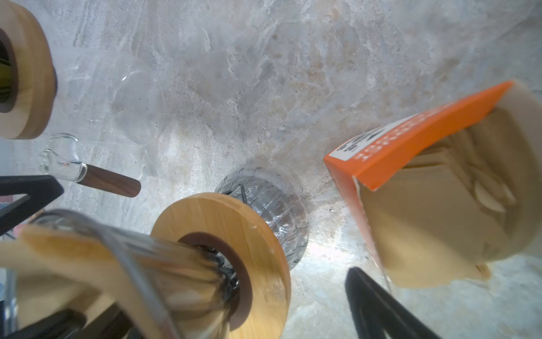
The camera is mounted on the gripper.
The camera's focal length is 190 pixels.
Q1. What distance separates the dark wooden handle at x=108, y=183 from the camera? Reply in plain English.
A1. Measured from the camera, the dark wooden handle at x=108, y=183 is 8.3in away.

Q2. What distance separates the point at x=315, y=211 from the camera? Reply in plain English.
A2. Measured from the camera, the point at x=315, y=211 is 7.7in away.

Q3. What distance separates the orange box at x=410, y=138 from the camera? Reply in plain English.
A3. Measured from the camera, the orange box at x=410, y=138 is 2.7in away.

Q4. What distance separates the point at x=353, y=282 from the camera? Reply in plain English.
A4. Measured from the camera, the point at x=353, y=282 is 3.6in away.

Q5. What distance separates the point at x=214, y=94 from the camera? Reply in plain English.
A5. Measured from the camera, the point at x=214, y=94 is 8.8in away.

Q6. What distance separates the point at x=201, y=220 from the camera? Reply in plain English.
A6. Measured from the camera, the point at x=201, y=220 is 4.4in away.

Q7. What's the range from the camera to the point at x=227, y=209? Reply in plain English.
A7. The z-distance from the camera to the point at x=227, y=209 is 4.2in.

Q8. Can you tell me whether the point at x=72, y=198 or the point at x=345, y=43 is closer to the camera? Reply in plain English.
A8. When the point at x=72, y=198 and the point at x=345, y=43 are compared by distance to the camera, the closer is the point at x=345, y=43.

